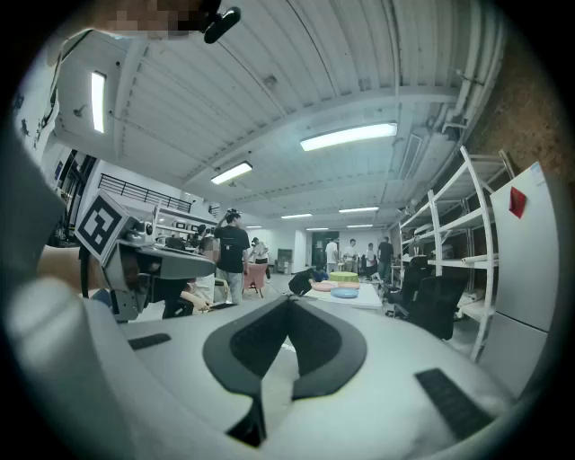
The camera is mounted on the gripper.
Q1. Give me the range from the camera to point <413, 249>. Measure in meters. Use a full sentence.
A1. The camera sees point <413, 249> at a depth of 2.848 meters.

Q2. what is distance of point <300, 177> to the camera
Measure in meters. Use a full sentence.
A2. Point <300, 177> lies at roughly 3.234 meters from the camera.

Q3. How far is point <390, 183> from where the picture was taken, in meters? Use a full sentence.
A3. Point <390, 183> is at a depth of 2.963 meters.

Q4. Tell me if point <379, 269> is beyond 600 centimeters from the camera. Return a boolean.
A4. False

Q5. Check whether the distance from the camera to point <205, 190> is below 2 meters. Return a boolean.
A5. False

